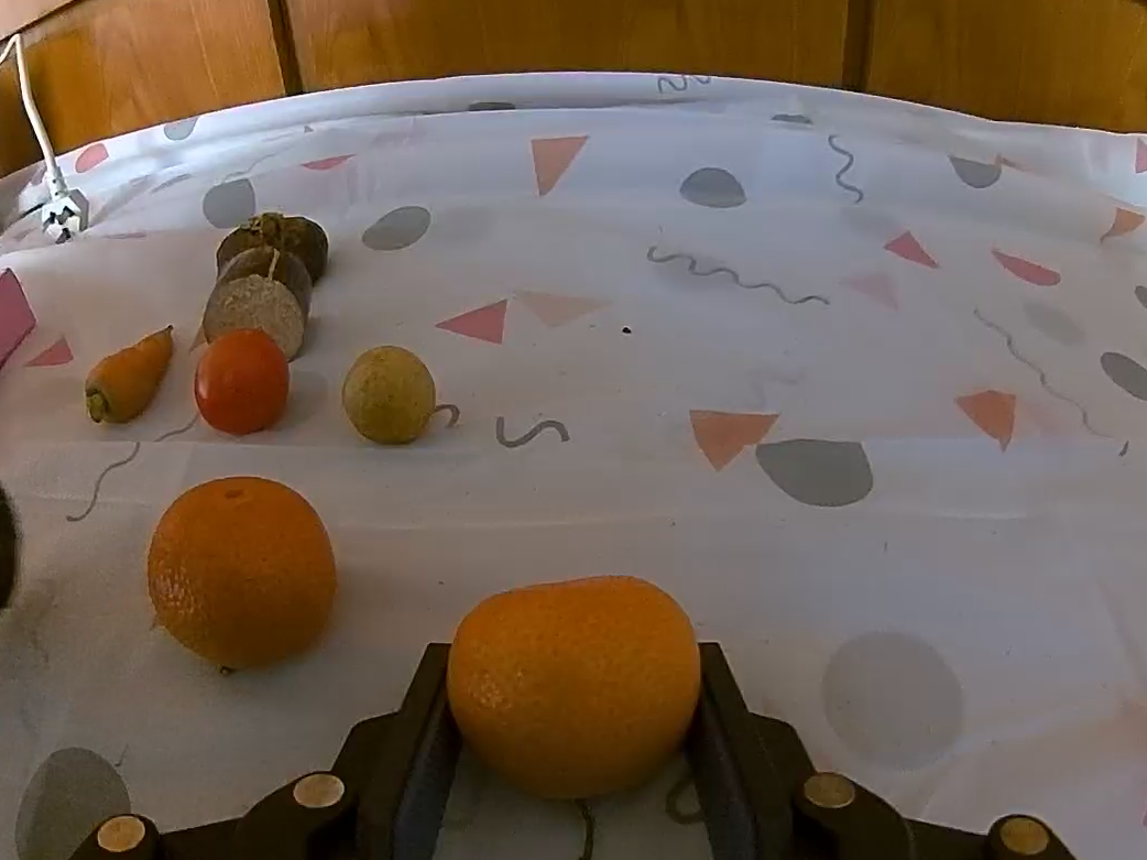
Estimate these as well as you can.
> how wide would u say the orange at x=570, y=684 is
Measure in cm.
3.8 cm
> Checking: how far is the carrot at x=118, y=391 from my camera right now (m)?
0.177 m
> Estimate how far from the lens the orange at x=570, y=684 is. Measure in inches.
3.7 in
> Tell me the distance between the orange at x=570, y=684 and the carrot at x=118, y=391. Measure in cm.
17.4 cm
